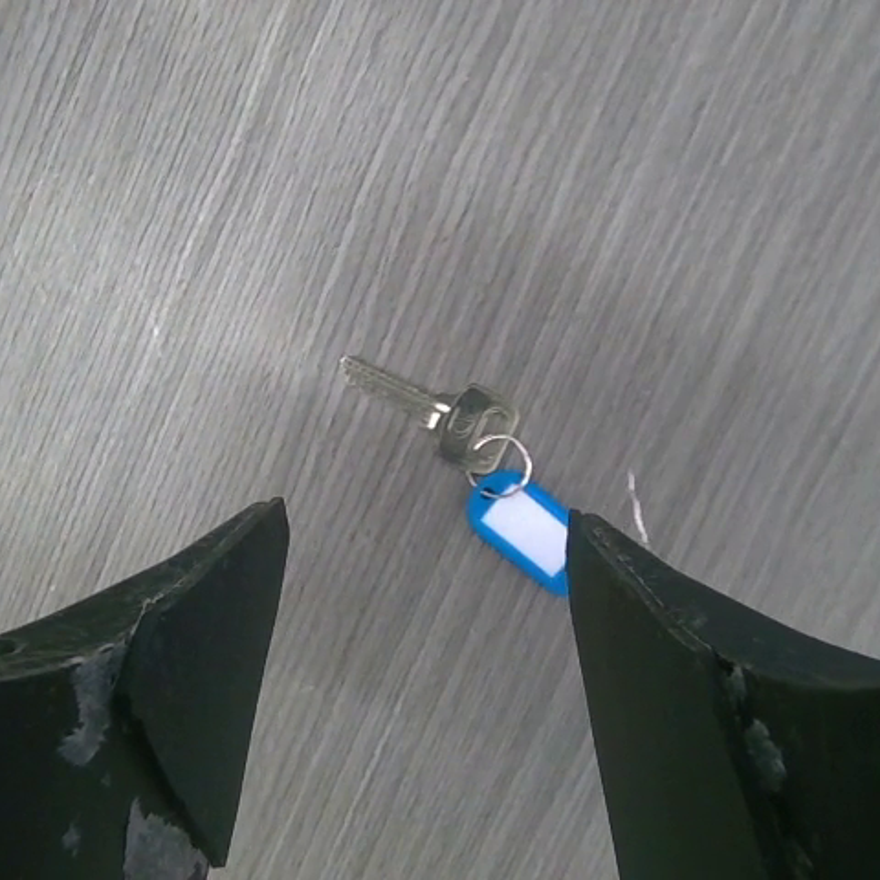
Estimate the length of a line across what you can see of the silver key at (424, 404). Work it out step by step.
Actual span ≈ 5.4 cm
Endpoints: (340, 362), (507, 445)
Span in the image = √((507 - 340)² + (445 - 362)²) = 186 px
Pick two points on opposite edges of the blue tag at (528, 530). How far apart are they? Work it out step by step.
Actual span ≈ 2.2 cm
Endpoints: (506, 558), (553, 499)
Span in the image = √((553 - 506)² + (558 - 499)²) = 75 px
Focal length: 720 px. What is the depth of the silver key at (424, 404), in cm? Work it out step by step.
Distance from the camera = focal length · actual span / span in the image = 720 · 5.4 / 186 = 20.9 cm
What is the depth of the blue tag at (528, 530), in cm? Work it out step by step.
Distance from the camera = focal length · actual span / span in the image = 720 · 2.2 / 75 = 21.1 cm
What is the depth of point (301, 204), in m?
0.192
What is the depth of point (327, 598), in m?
0.210
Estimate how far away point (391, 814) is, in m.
0.224
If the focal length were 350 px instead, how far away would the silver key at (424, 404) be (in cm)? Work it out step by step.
Distance from the camera = focal length · actual span / span in the image = 350 · 5.4 / 186 = 10.2 cm
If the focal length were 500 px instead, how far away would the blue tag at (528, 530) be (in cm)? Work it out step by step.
Distance from the camera = focal length · actual span / span in the image = 500 · 2.2 / 75 = 14.7 cm
